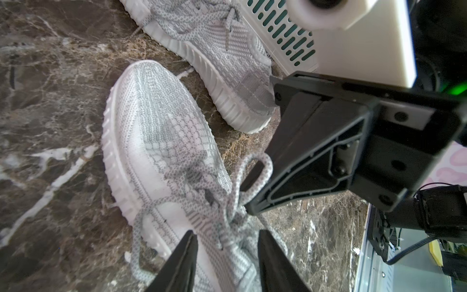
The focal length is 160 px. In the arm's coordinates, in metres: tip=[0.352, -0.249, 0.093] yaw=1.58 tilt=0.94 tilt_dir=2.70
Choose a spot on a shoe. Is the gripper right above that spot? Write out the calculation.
Shoe: pixel (145, 175)
Spot straight below the gripper: (187, 226)
Gap right in the image: about -0.045 m
Gap up in the image: about 0.037 m
Image right, in the arm's axes = (cos(yaw), sin(yaw)) = (cos(1.58), sin(1.58)) = (-0.009, 1.000)
Image up, in the arm's axes = (-sin(yaw), cos(yaw)) = (-1.000, -0.009)
Move = gap right * image right + gap up * image up = -0.045 * (-0.009, 1.000) + 0.037 * (-1.000, -0.009) = (-0.037, -0.045) m
Goal = tip + move = (0.352, -0.249) + (-0.037, -0.045) = (0.315, -0.294) m
Distance to move = sqrt((-0.037)^2 + (-0.045)^2) = 0.058 m
Lined up (within 0.02 m)? 0.058 >= 0.02, so no
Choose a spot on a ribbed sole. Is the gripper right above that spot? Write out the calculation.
Ribbed sole: pixel (248, 123)
Spot straight below the gripper: (187, 226)
Gap right in the image: about 0.054 m
Gap up in the image: about 0.104 m
Image right, in the arm's axes = (cos(yaw), sin(yaw)) = (cos(1.58), sin(1.58)) = (-0.009, 1.000)
Image up, in the arm's axes = (-sin(yaw), cos(yaw)) = (-1.000, -0.009)
Move = gap right * image right + gap up * image up = 0.054 * (-0.009, 1.000) + 0.104 * (-1.000, -0.009) = (-0.104, 0.053) m
Goal = tip + move = (0.352, -0.249) + (-0.104, 0.053) = (0.248, -0.196) m
Distance to move = sqrt((-0.104)^2 + 0.053^2) = 0.117 m
Lined up (within 0.02 m)? 0.117 >= 0.02, so no
